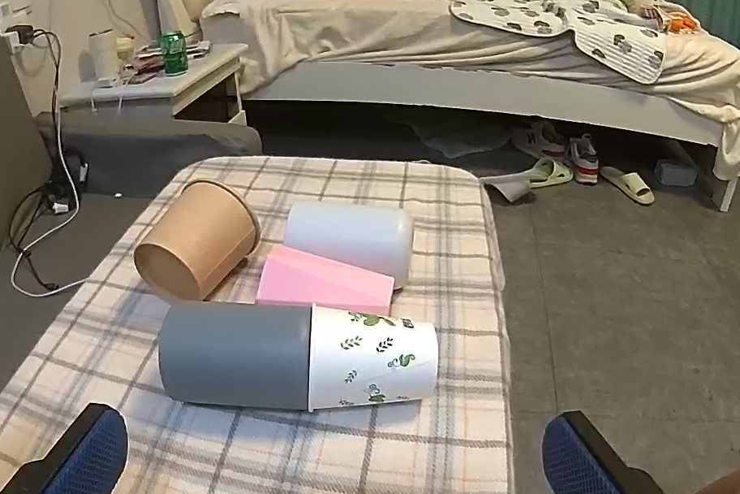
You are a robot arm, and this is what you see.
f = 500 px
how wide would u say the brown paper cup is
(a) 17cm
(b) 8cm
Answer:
(b) 8cm
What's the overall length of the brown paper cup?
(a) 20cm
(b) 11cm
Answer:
(b) 11cm
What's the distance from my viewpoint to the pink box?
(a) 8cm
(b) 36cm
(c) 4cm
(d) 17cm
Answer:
(b) 36cm
